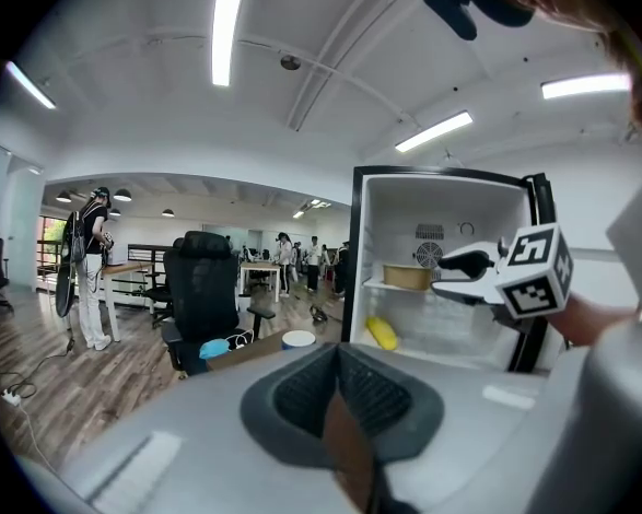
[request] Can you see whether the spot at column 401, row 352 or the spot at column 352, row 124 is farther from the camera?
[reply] The spot at column 352, row 124 sits farther back.
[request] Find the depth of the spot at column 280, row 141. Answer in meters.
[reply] That's 2.63 m.
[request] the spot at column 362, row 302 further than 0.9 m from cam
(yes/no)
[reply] No
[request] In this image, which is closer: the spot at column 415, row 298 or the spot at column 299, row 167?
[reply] The spot at column 415, row 298, it seems.
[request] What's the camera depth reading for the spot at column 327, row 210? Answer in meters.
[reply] About 5.13 m.
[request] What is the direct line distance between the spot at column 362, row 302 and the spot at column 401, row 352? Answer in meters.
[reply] ~0.17 m
